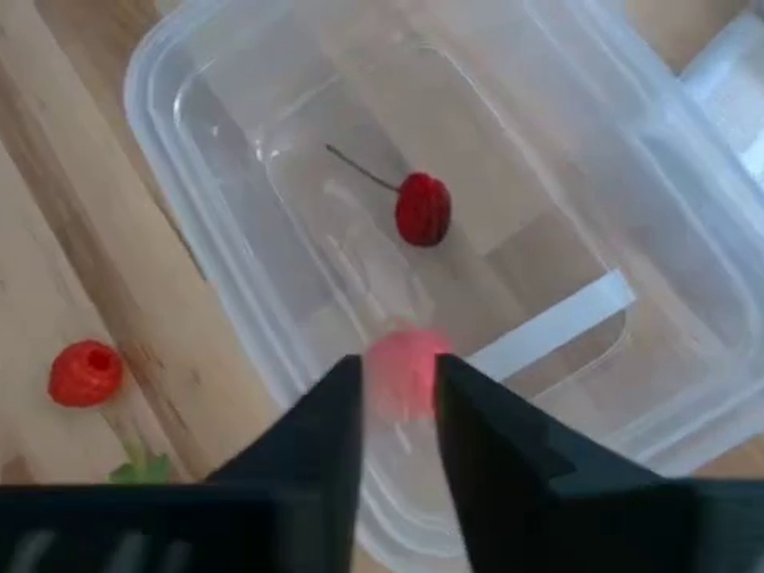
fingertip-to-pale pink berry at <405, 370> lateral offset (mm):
right: 7
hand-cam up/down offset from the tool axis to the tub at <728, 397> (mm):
down: 9
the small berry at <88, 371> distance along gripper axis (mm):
67
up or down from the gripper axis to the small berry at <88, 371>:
down
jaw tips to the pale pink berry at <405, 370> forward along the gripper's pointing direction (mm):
62
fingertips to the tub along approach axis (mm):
6
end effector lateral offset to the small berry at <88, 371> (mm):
left: 107
